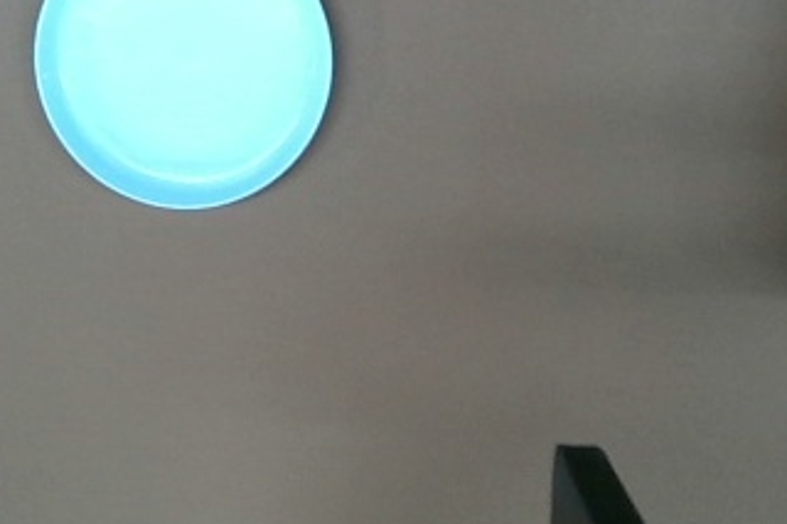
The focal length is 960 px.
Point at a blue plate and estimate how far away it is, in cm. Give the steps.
Pixel: (185, 60)
Edge pixels: (33, 60), (335, 60)
Apparent size = 335 - 33 = 302 px
Real size ~ 18.9 cm
Distance = focal length * real size / apparent size = 960 * 18.9 / 302 = 60.1 cm
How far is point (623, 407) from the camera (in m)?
0.627
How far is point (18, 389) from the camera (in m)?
0.647
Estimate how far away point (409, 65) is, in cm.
60.0
